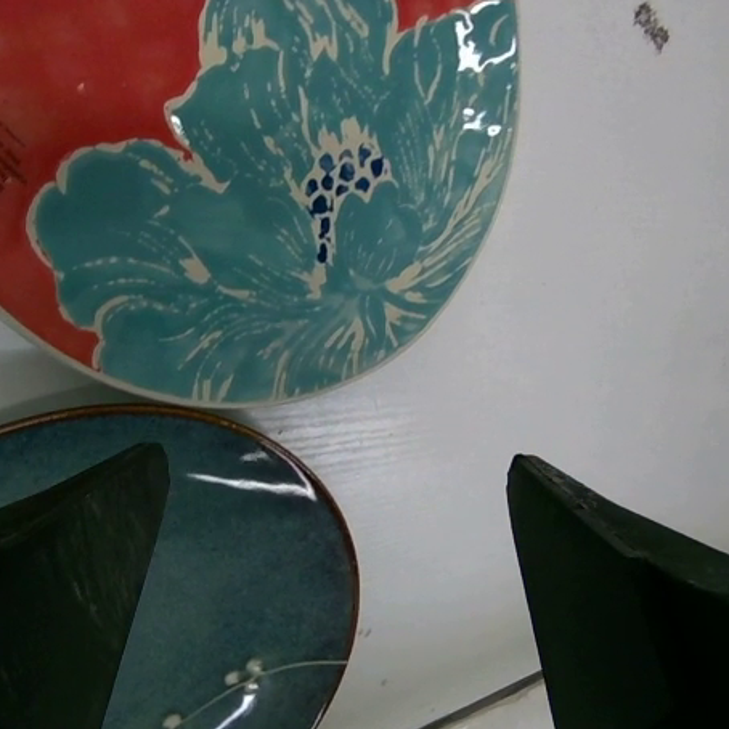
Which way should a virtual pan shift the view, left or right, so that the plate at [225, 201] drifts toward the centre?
left

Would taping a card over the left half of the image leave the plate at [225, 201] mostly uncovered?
no

